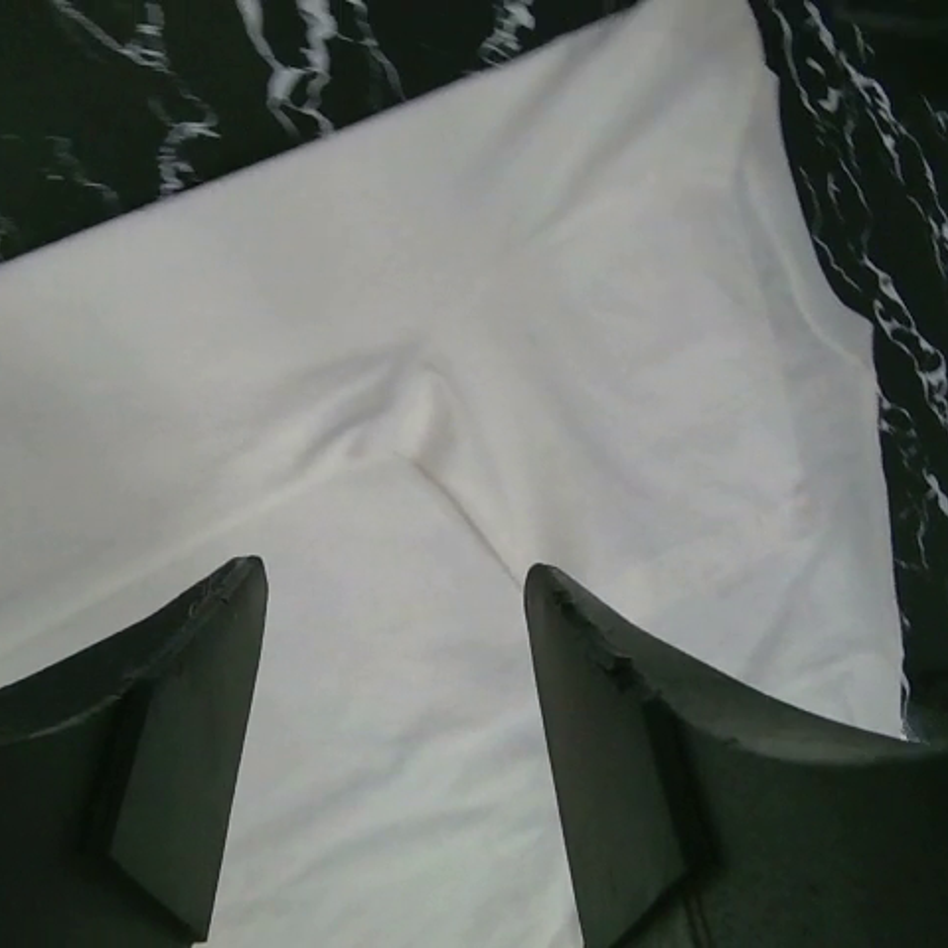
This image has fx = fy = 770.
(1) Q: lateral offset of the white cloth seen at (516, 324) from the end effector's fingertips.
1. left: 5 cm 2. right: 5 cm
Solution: 2
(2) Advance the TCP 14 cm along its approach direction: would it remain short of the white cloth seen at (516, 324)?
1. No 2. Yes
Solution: 2
